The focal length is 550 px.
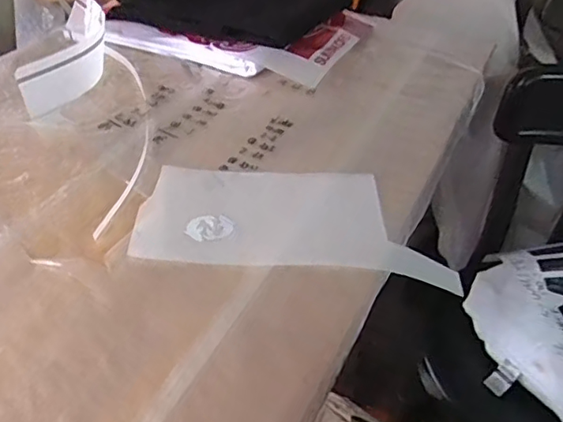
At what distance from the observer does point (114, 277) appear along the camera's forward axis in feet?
1.362

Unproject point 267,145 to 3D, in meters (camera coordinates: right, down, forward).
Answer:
(-0.017, -0.068, 0.569)

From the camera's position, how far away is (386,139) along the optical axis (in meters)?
0.585

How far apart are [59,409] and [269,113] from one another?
38.9 centimetres

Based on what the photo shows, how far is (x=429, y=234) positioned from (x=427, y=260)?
60.4 centimetres

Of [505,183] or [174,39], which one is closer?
[174,39]

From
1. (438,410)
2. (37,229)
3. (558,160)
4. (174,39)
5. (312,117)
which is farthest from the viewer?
(558,160)

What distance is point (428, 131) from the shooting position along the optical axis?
1.979ft

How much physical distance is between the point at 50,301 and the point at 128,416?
11.5cm

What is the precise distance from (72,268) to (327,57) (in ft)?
1.356

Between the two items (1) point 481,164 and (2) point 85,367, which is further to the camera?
(1) point 481,164

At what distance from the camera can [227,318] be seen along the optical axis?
39.7cm

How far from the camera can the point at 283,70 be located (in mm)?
642

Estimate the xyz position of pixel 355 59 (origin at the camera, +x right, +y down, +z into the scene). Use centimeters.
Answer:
(8.9, -19.1, 70.6)

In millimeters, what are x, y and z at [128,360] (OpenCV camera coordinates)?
(-106, 103, 364)

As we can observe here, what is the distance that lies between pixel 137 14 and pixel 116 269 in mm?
443

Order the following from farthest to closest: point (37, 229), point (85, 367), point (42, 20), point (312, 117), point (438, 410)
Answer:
point (42, 20) > point (438, 410) > point (312, 117) > point (37, 229) > point (85, 367)

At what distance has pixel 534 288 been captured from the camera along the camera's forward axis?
85.3 centimetres

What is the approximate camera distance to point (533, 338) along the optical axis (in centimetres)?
79.7

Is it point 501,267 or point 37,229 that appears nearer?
point 37,229

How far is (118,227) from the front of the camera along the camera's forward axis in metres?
0.454

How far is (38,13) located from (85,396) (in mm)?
1295

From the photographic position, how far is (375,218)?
487mm
